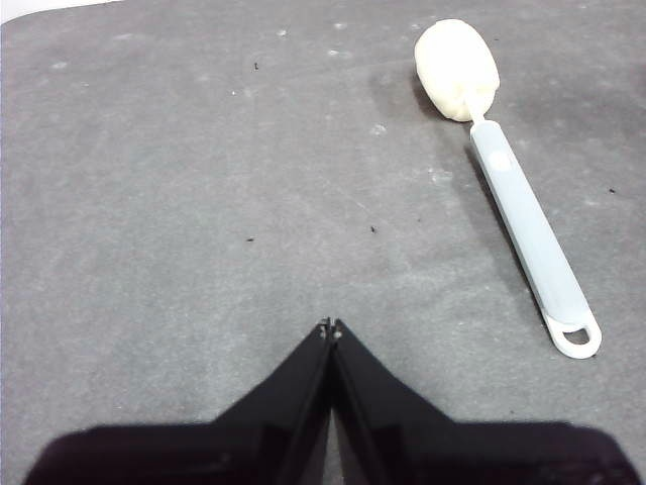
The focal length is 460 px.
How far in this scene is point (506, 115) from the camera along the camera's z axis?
347 millimetres

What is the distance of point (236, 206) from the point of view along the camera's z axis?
11.54 inches

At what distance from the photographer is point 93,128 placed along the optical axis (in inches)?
15.01

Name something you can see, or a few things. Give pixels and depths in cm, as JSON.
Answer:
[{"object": "cup brush", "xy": [515, 191], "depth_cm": 25.3}]

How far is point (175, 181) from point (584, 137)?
0.285 meters

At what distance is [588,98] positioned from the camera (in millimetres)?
355

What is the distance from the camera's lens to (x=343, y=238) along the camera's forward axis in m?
0.264

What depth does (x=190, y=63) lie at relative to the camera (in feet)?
1.520

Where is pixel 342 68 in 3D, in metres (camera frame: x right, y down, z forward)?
(0.011, -0.163, 0.428)

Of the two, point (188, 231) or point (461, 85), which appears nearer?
point (188, 231)

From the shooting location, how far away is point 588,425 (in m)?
0.179

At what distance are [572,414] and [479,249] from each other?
95 mm

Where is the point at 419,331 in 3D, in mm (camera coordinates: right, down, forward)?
(42, 42, 215)

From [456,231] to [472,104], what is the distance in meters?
0.111

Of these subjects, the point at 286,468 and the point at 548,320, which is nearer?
the point at 286,468

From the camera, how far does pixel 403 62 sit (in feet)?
1.403

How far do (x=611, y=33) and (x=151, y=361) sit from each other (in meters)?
0.488

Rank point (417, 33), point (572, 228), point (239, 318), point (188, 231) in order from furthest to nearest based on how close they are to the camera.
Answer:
point (417, 33), point (188, 231), point (572, 228), point (239, 318)
